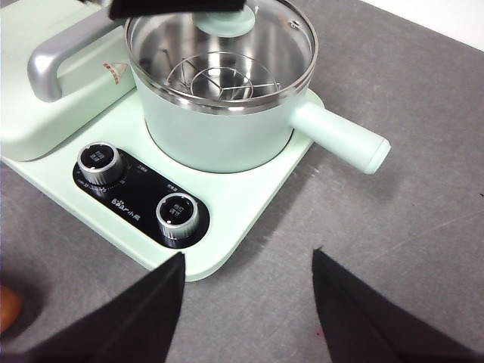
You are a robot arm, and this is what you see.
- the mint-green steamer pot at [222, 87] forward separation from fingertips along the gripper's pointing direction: 0.248 metres
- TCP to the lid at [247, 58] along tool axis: 0.263 metres
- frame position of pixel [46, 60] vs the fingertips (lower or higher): higher
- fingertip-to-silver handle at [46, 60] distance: 0.261 metres
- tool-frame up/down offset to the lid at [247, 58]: 0.062 metres up
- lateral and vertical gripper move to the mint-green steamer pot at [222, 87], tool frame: 0.026 metres left, 0.035 metres up
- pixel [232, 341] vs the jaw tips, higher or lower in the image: lower
